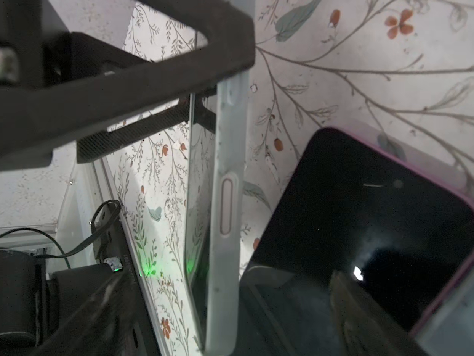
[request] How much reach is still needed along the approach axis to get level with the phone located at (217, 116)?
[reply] approx. 0.017 m
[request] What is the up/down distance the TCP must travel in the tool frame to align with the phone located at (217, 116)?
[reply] up by 0.057 m
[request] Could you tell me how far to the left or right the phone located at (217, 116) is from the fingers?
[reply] left by 0.004 m
